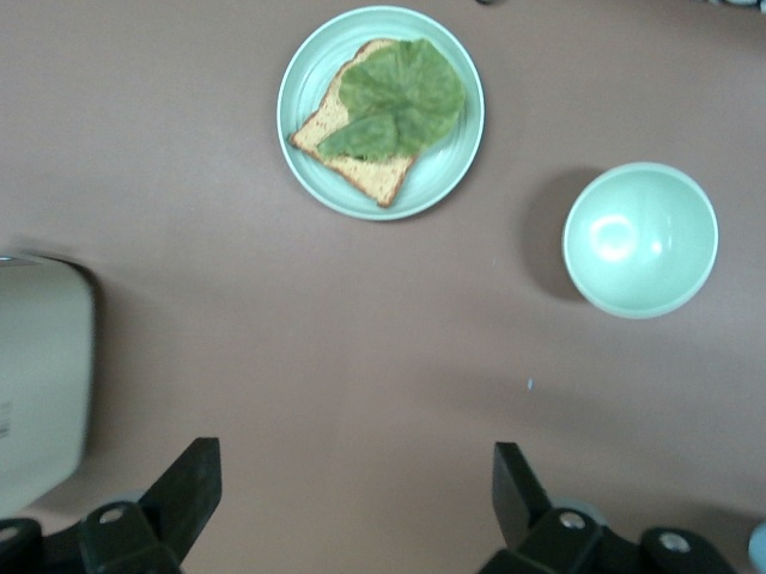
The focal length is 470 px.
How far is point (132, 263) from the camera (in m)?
0.497
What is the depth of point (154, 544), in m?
0.088
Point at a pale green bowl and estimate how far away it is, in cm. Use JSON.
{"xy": [642, 239], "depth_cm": 44.8}
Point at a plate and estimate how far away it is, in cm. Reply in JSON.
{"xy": [306, 86], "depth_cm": 45.6}
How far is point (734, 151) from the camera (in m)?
0.448
